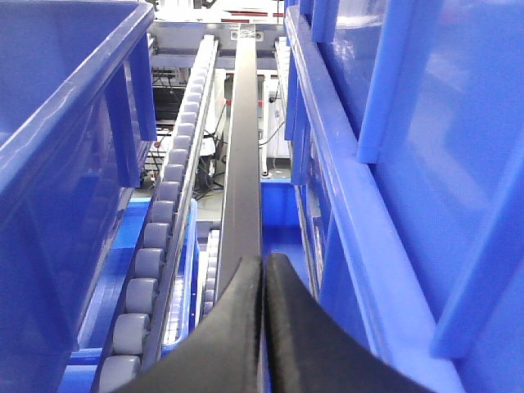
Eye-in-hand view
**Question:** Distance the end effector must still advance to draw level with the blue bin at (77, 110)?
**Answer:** 14.0 cm

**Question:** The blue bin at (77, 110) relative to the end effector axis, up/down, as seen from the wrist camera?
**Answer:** Up 2.4 cm

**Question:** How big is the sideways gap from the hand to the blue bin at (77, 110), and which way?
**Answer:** Left 10.8 cm

